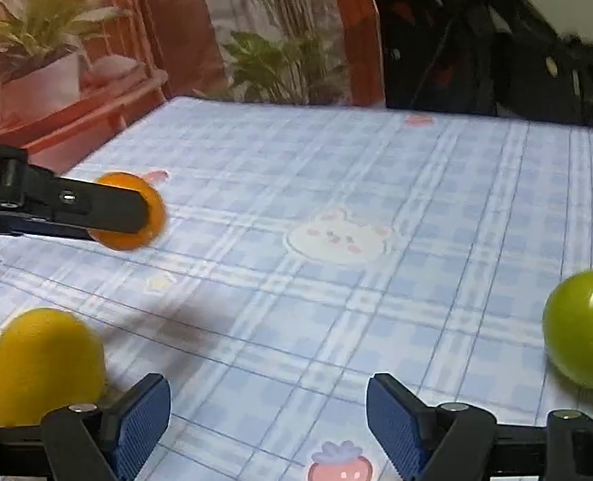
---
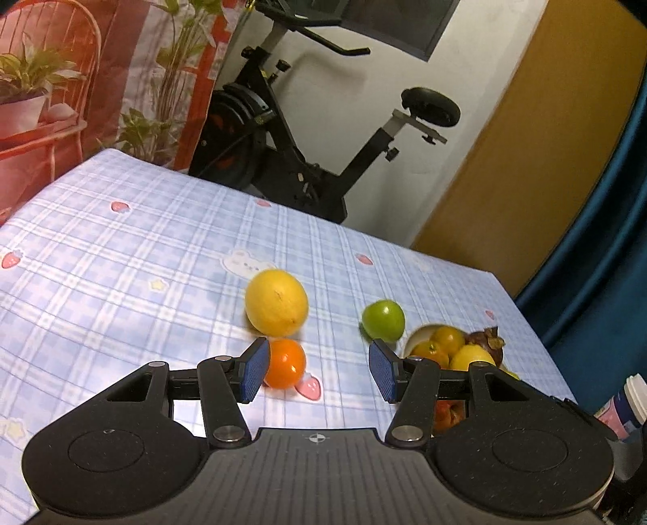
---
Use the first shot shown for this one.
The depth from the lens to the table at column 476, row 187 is 0.31 m.
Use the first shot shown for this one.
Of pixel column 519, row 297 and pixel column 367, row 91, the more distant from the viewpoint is pixel column 367, row 91.
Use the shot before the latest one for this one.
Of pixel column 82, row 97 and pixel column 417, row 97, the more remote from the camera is pixel column 417, row 97.
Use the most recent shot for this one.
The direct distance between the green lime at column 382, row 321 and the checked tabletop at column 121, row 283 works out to 0.26 m.
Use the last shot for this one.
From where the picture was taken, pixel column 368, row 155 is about 0.96 m away.
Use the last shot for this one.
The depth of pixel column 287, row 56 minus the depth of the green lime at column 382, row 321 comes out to 0.82 m.
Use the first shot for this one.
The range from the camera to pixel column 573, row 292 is 0.17 m.
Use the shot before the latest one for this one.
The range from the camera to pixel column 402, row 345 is 0.22 m.
